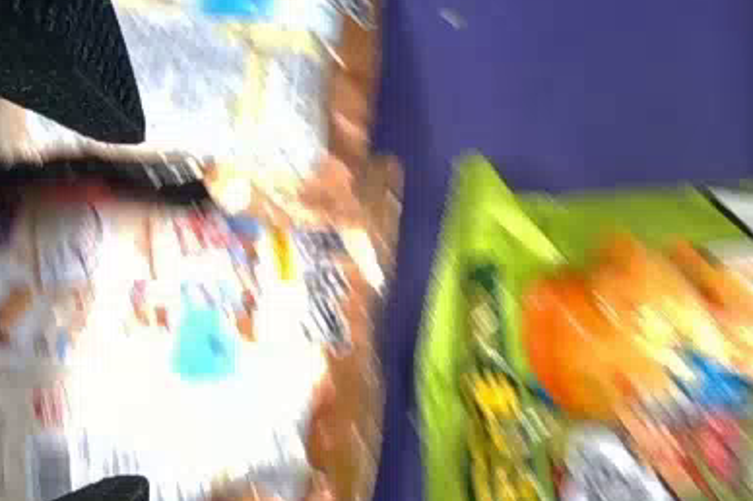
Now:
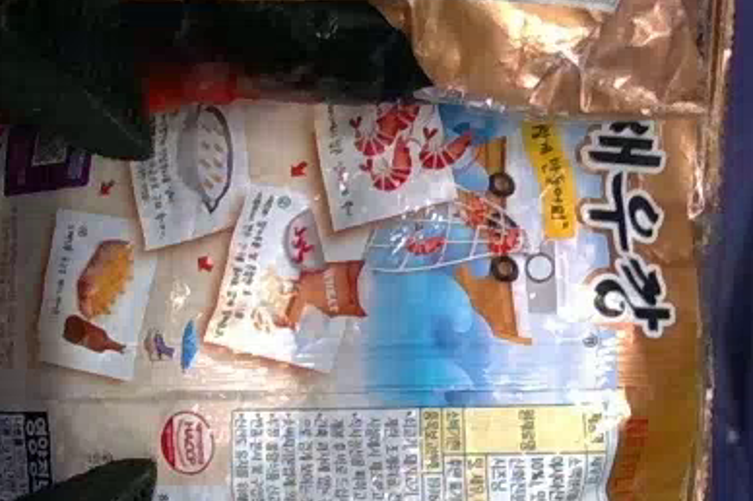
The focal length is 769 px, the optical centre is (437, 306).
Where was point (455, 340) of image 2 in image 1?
[220, 343]
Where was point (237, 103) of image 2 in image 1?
[106, 202]
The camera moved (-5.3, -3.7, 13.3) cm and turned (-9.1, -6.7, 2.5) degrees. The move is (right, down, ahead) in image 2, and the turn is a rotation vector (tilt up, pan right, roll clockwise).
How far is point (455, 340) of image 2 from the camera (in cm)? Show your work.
Same point in image 1: (220, 343)
Lens distortion: small
With the camera's turn undone = (220, 343) rotated by (9.1, 6.7, -2.5) degrees = (313, 228)
Parallax in x = 313 - 455 = -142 px
Pixels from centre = 313 - 437 = -124 px
Depth = (focal length × move right - pixels from centre × move ahead) / parallax = (769 × (-5.3) - (-124) × 13.3) / (-142) = (-4075.7 - (-1649.2)) / (-142) = -2426.5 / (-142) = 17.1 cm
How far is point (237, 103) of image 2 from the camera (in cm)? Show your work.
Same point in image 1: (106, 202)
Lens distortion: small
With the camera's turn undone = (106, 202) rotated by (9.1, 6.7, -2.5) degrees = (192, 94)
Parallax in x = 192 - 237 = -45 px
Pixels from centre = 192 - 437 = -245 px
Depth = (focal length × move right - pixels from centre × move ahead) / parallax = (769 × (-5.3) - (-245) × 13.3) / (-45) = (-4075.7 - (-3258.5)) / (-45) = -817.2 / (-45) = 18.2 cm
